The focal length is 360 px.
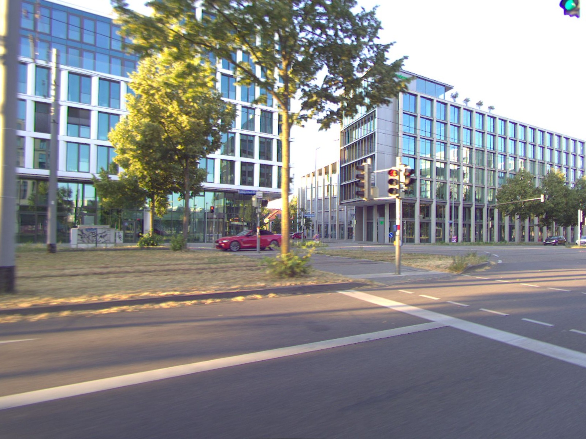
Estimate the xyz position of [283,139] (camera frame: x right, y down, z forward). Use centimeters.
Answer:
(-25, -193, 910)

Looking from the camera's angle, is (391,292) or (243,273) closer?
(391,292)

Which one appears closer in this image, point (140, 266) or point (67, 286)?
point (67, 286)

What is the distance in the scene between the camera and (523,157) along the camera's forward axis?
79.1 meters

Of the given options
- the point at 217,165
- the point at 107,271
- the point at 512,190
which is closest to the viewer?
the point at 107,271

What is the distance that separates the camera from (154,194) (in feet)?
99.3

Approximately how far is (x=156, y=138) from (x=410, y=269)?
12360 millimetres

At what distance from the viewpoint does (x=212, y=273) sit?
9.45 metres

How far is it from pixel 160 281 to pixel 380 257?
31.8 feet

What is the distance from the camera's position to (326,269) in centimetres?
1080

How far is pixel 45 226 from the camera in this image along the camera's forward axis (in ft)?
51.3

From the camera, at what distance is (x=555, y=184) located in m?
61.0

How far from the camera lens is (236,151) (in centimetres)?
4509

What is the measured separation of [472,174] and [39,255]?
71.5 metres

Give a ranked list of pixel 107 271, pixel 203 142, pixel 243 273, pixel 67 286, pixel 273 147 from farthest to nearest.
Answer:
pixel 273 147, pixel 203 142, pixel 107 271, pixel 243 273, pixel 67 286

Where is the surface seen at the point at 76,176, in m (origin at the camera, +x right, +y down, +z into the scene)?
(-23.04, -4.35, 38.13)

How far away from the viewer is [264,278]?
8.33 meters

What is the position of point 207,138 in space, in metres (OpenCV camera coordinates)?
(-4.48, -4.06, 18.86)

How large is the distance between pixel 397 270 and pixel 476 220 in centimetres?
7073

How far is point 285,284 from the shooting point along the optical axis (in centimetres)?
765

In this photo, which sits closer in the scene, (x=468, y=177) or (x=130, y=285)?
(x=130, y=285)

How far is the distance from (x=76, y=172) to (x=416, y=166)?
1978 inches

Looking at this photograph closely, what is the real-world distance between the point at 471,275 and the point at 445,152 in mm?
60869
